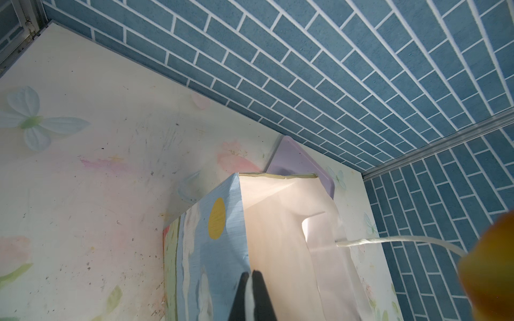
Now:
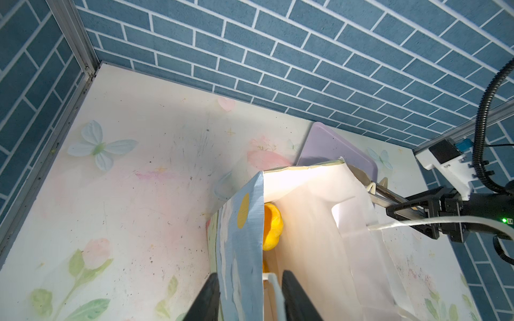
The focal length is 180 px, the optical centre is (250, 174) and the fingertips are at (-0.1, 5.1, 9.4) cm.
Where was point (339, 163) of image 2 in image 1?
[313, 177]
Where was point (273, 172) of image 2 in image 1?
[248, 177]
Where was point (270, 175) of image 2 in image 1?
[246, 180]
